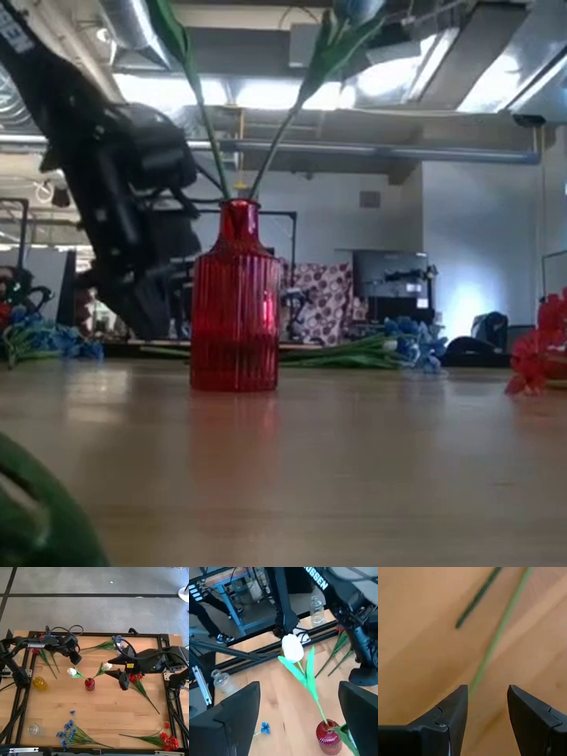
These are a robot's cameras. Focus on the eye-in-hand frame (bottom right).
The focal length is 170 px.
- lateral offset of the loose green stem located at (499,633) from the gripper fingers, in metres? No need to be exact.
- 0.01 meters to the right
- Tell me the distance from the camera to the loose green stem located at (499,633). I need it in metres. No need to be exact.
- approximately 0.14 meters
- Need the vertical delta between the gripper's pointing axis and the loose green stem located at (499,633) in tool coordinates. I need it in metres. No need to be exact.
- 0.03 meters up
